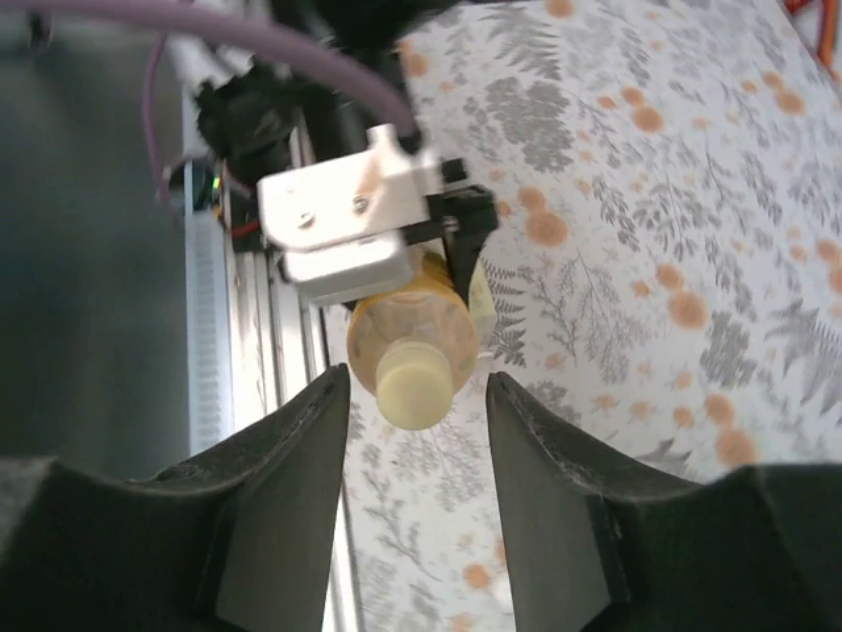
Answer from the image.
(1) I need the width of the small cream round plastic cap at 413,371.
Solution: 2.9 cm
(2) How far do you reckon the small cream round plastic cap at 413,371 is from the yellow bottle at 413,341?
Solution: 1.6 cm
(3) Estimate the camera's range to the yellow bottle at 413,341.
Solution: 20.6 cm
